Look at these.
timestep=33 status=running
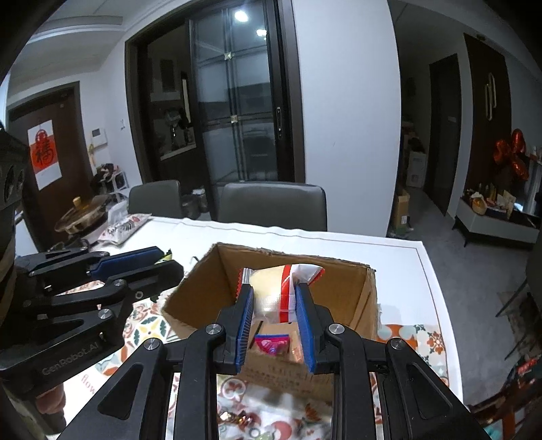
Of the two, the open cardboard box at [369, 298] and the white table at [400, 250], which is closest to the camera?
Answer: The open cardboard box, I think.
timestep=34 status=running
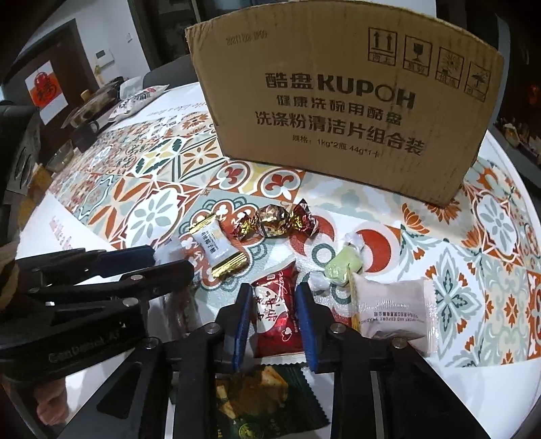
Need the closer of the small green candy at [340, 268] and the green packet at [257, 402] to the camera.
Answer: That's the green packet.
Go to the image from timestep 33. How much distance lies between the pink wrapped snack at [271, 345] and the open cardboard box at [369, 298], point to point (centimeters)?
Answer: 16.2 cm
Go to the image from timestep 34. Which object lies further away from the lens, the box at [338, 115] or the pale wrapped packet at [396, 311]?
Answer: The box is the more distant one.
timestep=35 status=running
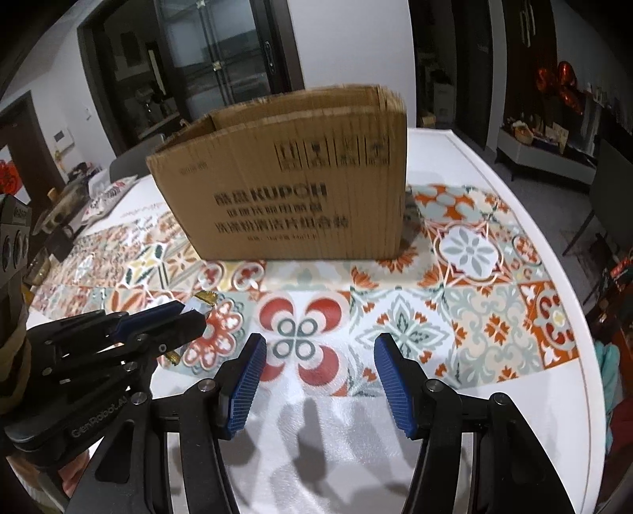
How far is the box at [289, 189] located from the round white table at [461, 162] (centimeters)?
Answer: Around 37.4 cm.
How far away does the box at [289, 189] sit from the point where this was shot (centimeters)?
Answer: It's 18.8 cm away.
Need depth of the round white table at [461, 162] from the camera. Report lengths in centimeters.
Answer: That's 37.2 cm.
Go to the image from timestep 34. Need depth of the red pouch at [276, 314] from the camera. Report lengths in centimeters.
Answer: I'd estimate 10.4 cm.
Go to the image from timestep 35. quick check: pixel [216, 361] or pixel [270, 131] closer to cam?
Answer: pixel [270, 131]
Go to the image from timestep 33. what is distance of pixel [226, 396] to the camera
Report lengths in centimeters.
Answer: Maybe 23.7 cm.
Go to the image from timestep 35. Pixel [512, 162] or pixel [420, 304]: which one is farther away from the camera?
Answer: Looks like pixel [512, 162].
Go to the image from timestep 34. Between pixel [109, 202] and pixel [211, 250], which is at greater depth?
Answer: Pixel [109, 202] is farther.
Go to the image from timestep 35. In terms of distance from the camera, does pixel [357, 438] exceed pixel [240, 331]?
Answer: no
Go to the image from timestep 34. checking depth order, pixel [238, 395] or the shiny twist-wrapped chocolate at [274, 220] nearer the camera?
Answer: Pixel [238, 395].
